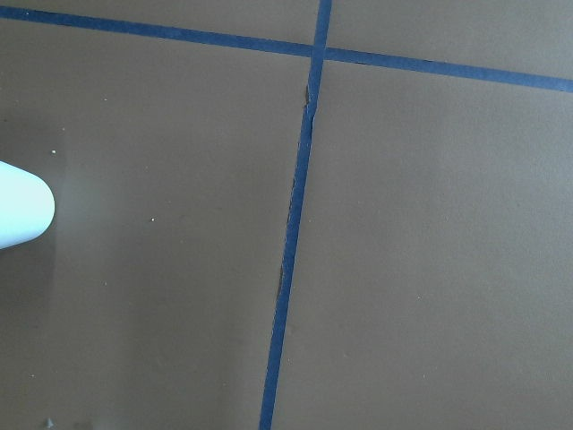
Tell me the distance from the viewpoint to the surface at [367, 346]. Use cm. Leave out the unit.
34.0

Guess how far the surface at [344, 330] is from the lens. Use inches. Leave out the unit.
13.4

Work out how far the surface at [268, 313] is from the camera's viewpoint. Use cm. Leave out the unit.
34.1

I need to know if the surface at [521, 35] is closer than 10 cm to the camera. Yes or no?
no

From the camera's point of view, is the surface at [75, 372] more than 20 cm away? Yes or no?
yes

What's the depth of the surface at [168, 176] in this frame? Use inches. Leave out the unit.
13.5

